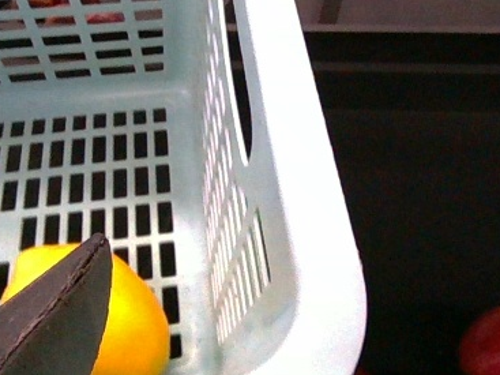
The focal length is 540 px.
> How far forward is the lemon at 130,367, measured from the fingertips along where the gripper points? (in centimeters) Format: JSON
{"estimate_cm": 8.0}
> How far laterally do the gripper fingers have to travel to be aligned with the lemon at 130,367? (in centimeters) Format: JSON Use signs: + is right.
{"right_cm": -7.9}
